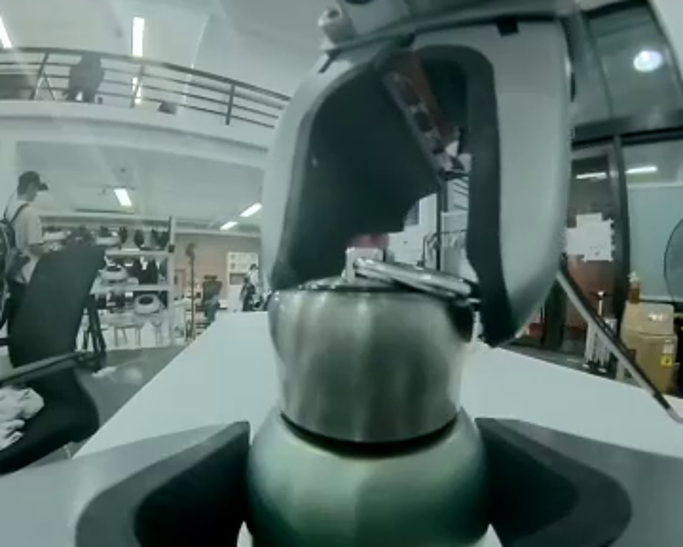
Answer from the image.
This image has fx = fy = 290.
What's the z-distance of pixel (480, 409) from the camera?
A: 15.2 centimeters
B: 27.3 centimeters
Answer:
B
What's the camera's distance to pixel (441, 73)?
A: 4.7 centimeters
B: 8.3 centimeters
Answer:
B
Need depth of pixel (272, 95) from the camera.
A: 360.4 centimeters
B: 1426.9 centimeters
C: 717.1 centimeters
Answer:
A
